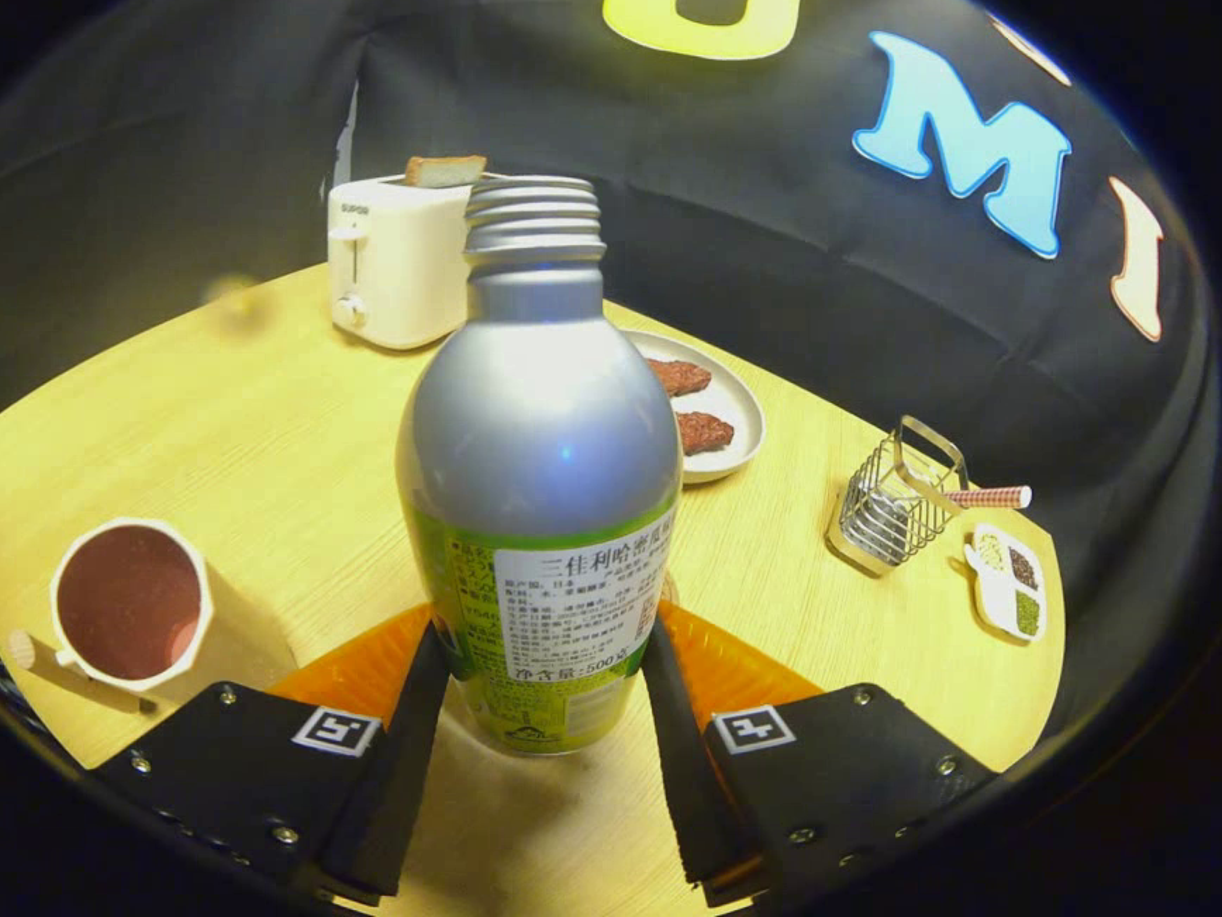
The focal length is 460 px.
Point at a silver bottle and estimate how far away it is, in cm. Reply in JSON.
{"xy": [538, 440], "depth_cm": 7.6}
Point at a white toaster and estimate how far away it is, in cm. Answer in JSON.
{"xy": [394, 221], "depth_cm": 32.3}
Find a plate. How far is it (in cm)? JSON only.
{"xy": [725, 400], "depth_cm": 39.2}
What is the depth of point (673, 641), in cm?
11.3
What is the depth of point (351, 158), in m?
0.770
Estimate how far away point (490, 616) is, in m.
0.089
